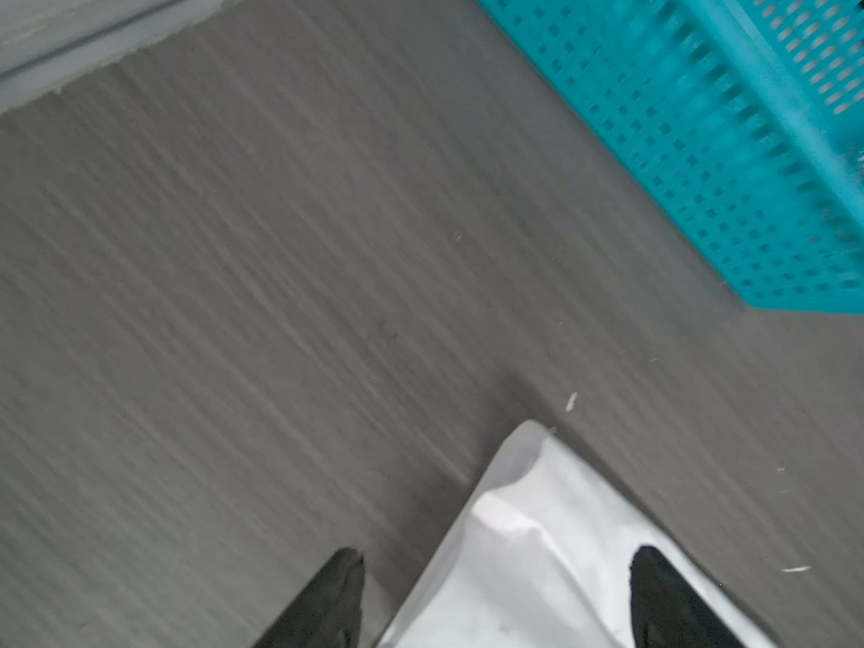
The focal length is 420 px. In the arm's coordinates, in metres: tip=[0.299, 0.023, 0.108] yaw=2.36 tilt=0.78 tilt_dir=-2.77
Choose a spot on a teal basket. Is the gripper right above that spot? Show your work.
Teal basket: at (859, 145)
Going straight down, the gripper lands at: (397, 516)
Error right in the picture ≈ 0.359 m
Error up in the picture ≈ 0.249 m
Picture right, in the arm's axes = (cos(yaw), sin(yaw)) = (cos(2.36), sin(2.36)) = (-0.710, 0.704)
Picture up, in the arm's axes = (-sin(yaw), cos(yaw)) = (-0.704, -0.710)
Move = error right · picture right + error up · picture up = 0.359 · (-0.710, 0.704) + 0.249 · (-0.704, -0.710) = (-0.430, 0.076) m
Target = tip + move = (0.299, 0.023) + (-0.430, 0.076) = (-0.131, 0.099) m
Distance to move = √((-0.430)² + 0.076²) = 0.437 m
Lined up (within 0.02 m)? 0.437 ≥ 0.02, so no
